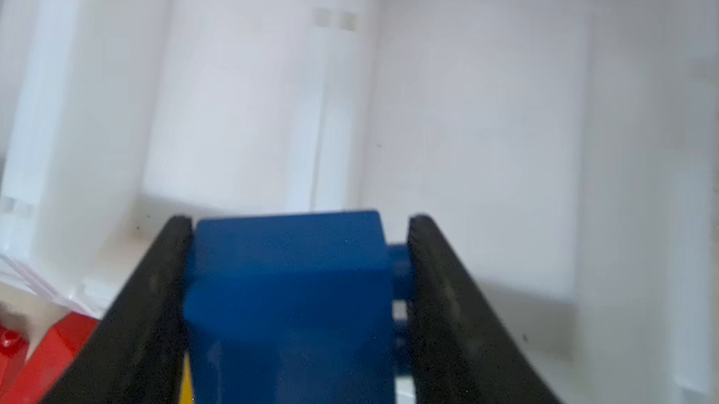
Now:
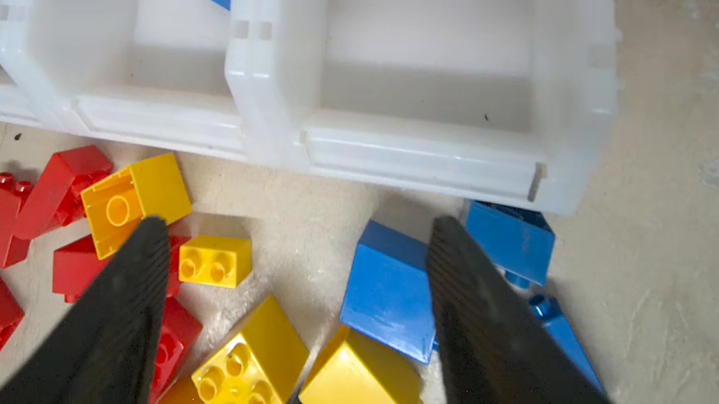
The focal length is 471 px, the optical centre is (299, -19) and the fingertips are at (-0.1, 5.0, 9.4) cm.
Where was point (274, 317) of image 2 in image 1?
out of view
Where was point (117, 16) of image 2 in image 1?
[126, 170]
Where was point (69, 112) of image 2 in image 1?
[73, 300]
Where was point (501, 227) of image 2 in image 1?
out of view
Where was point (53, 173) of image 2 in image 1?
[49, 350]
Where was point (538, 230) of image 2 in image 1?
out of view
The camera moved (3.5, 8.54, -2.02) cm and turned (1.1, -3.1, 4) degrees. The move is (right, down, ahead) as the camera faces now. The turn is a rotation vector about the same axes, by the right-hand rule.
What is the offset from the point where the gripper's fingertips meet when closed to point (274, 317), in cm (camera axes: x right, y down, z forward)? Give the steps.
Match in image 1: out of view, so can't triangulate
Estimated depth ≈ 23.1 cm
Right of the camera ≈ -1.3 cm
Down from the camera ≈ 15.5 cm
Offset = (right, down, depth) - fingertips = (-1.3, 15.5, 23.1) - (-0.1, 5.0, 9.4) = (-1.2, 10.5, 13.7) cm
Between the fingers? no
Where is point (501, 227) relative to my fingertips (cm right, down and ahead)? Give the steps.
Match in image 1: out of view, so can't triangulate
Estimated depth ≈ 18.7 cm
Right of the camera ≈ 8.0 cm
Down from the camera ≈ 9.2 cm
Offset = (right, down, depth) - fingertips = (8.0, 9.2, 18.7) - (-0.1, 5.0, 9.4) = (8.1, 4.2, 9.3) cm
Between the fingers? no
